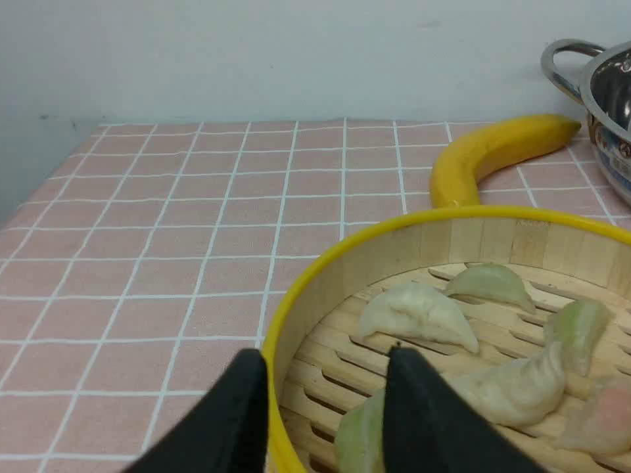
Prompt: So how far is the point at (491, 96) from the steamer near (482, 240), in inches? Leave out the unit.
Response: 10

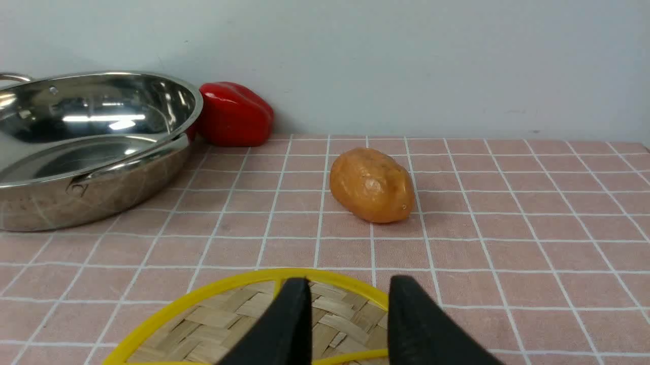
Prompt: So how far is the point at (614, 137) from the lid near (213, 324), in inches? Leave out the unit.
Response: 20

